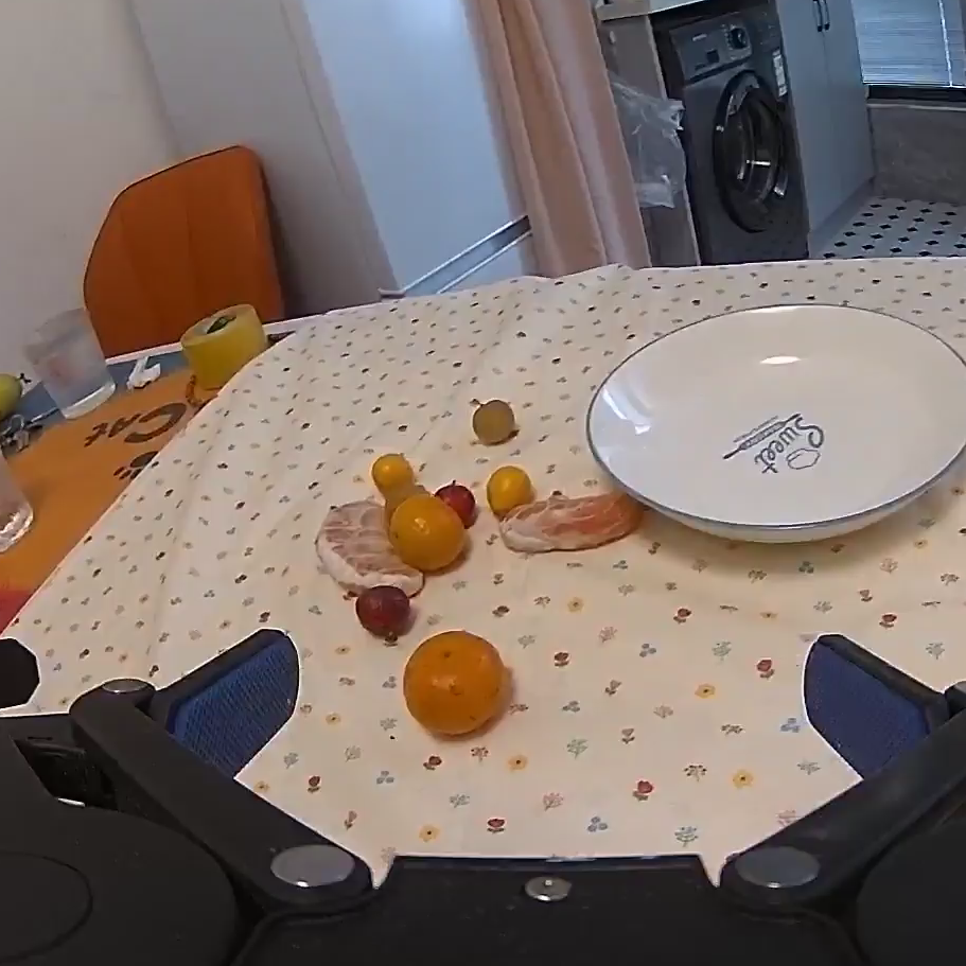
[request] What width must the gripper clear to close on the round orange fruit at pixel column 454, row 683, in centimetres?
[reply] 4 centimetres
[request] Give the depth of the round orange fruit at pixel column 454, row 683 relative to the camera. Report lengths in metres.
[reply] 0.30 metres
